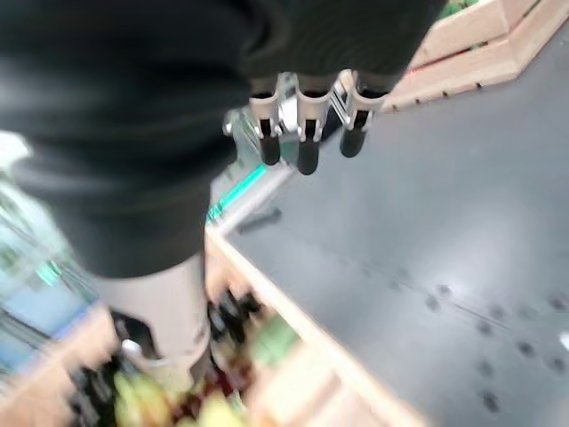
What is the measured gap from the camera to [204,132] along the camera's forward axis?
2.76 inches

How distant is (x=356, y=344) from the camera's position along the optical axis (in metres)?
0.240

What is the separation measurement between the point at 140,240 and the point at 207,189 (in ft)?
0.098

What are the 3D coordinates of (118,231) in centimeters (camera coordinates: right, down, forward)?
(-5.1, 0.2, 9.5)

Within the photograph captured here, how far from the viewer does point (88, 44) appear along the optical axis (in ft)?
0.147

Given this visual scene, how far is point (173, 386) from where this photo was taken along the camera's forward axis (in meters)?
0.195

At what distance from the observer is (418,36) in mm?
66

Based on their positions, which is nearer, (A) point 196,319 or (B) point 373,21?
(B) point 373,21

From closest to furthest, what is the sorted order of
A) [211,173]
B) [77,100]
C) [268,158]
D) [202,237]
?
1. [77,100]
2. [211,173]
3. [202,237]
4. [268,158]

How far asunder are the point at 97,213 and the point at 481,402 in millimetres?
211

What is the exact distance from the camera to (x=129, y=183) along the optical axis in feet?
0.224

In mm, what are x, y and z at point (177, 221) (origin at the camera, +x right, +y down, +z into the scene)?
(-34, -2, 101)

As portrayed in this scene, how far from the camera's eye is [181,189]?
0.076 m

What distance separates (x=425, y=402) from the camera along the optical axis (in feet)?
0.577

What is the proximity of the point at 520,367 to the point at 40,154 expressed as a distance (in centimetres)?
23.5

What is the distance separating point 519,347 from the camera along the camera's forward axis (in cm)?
16.4

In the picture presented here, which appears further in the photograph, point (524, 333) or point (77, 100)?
point (524, 333)

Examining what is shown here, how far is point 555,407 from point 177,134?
0.682 feet

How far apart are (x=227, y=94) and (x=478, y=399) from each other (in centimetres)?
20.4

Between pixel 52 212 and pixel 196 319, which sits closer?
pixel 52 212

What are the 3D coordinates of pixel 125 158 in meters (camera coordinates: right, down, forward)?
(-0.033, -0.016, 0.065)

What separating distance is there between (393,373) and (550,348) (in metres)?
0.091

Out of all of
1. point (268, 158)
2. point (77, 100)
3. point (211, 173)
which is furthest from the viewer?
point (268, 158)
